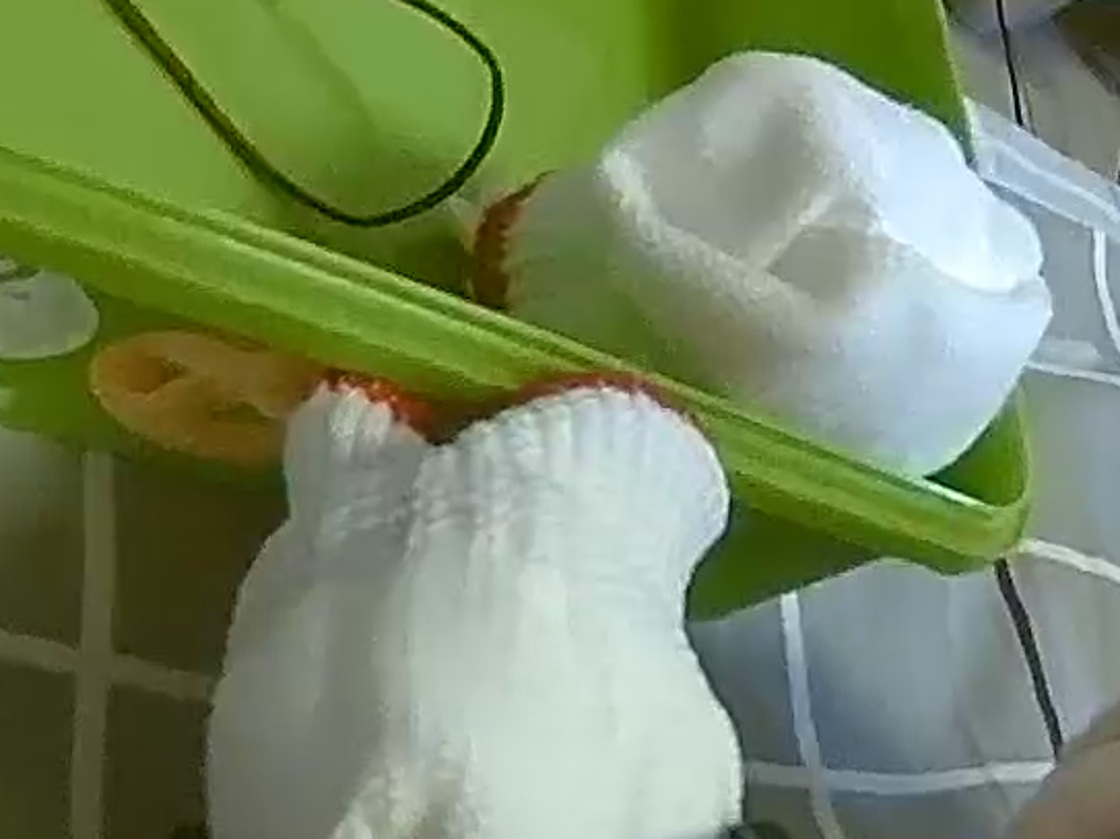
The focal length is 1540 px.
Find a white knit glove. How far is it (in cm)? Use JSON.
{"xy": [485, 734], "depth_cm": 13.6}
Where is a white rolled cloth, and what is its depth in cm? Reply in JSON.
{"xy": [815, 281], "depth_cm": 19.8}
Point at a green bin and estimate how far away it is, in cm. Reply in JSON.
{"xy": [135, 304], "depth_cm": 18.9}
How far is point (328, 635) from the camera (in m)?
0.14
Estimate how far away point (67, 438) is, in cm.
22.1
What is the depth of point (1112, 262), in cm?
42.4
